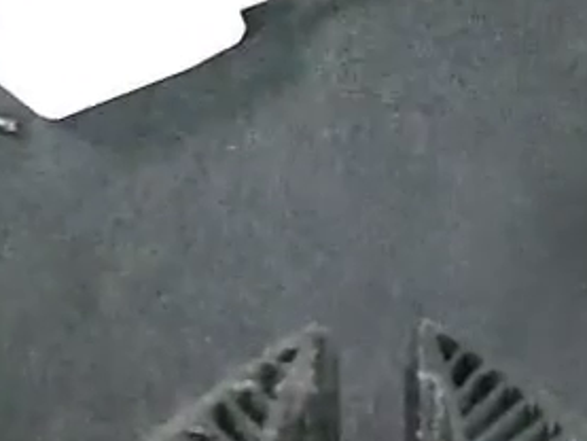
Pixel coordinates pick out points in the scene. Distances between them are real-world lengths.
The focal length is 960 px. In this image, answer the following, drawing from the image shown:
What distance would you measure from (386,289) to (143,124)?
66mm

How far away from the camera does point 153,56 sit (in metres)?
0.210

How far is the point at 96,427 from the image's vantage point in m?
0.215

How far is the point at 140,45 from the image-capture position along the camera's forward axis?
0.680 ft

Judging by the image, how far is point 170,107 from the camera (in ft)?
0.733

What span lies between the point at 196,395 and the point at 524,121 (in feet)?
0.311

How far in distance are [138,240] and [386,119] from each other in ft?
0.201

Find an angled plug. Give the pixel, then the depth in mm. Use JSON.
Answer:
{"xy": [102, 20], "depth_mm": 205}

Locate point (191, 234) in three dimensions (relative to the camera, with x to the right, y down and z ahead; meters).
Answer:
(-0.022, 0.003, 0.219)

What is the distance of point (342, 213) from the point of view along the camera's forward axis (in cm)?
21.5

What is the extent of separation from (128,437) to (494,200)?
0.095m

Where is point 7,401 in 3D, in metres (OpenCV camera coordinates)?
(-0.061, 0.039, 0.219)

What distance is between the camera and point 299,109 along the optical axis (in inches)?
8.64

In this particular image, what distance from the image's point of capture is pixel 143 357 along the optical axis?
21.6cm

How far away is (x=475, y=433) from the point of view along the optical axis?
10.9cm
